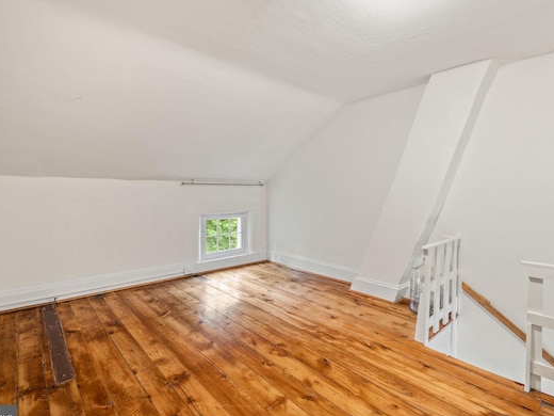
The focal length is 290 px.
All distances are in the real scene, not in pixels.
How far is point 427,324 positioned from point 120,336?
88.5 inches

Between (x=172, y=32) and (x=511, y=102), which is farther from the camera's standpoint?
(x=511, y=102)

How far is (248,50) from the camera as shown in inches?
81.5

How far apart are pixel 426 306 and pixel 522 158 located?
4.61 feet

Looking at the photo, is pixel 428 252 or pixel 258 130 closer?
pixel 428 252

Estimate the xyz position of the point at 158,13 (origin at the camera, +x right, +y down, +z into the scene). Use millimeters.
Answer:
(-663, -1090, 1640)

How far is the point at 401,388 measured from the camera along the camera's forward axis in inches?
64.3

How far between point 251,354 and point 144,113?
6.87 ft

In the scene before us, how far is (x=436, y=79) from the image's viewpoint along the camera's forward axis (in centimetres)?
245

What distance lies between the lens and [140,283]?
3436 mm

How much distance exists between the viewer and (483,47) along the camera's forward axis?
2.01 meters

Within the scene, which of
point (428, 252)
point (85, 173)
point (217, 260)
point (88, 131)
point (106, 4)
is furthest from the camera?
point (217, 260)

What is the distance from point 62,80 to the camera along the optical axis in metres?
2.03

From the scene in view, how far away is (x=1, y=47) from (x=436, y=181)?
10.4ft

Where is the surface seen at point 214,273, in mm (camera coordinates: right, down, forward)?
(-813, 855, 3901)

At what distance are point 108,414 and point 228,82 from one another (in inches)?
91.6

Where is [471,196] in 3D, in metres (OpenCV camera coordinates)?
(1.72, -0.10, 2.55)

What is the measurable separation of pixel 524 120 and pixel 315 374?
2.44 m

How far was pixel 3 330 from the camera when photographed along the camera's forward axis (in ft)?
7.83

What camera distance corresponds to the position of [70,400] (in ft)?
5.20

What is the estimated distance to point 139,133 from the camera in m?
2.73

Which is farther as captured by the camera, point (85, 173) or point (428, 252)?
point (85, 173)

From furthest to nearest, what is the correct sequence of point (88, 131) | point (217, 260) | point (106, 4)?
point (217, 260), point (88, 131), point (106, 4)
